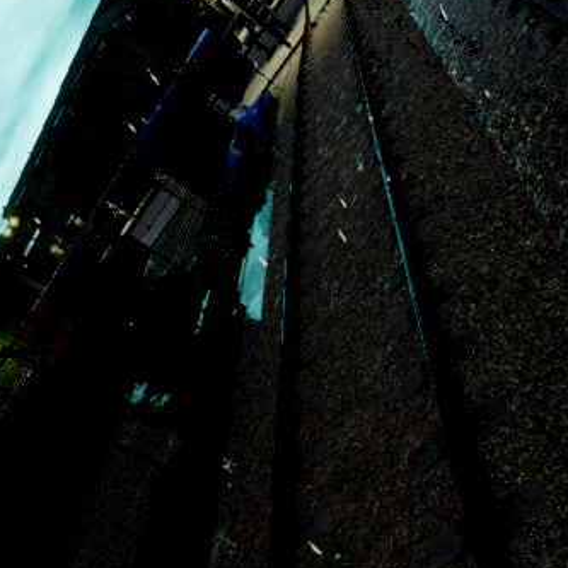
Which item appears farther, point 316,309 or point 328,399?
point 316,309

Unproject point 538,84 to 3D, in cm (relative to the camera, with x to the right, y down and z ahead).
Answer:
(261, -202, 586)

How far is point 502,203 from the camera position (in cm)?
533

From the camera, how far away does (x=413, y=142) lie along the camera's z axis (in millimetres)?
7604

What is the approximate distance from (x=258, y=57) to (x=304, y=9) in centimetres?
961

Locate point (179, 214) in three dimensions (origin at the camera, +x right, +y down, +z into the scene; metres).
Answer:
(-4.89, -3.21, 25.98)

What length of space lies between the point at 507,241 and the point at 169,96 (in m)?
11.1

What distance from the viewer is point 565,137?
16.6ft

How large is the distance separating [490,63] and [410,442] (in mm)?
5085

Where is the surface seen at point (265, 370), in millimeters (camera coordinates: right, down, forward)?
(-266, 1265, 7747)

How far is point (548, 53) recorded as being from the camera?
5.97 metres

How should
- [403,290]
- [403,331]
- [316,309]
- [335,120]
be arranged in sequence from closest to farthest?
[403,331], [403,290], [316,309], [335,120]

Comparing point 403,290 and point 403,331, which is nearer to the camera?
point 403,331

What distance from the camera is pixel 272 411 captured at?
6.76m

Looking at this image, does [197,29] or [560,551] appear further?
[197,29]

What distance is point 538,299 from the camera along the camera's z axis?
13.9 feet

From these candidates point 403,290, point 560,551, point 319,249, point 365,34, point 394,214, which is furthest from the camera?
point 365,34

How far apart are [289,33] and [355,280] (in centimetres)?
2125

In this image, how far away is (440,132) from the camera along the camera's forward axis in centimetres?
721

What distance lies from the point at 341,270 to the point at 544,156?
284cm

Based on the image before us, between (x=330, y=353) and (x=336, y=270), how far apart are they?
1.50 meters

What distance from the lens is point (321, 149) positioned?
36.7 ft

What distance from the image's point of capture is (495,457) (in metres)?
3.62
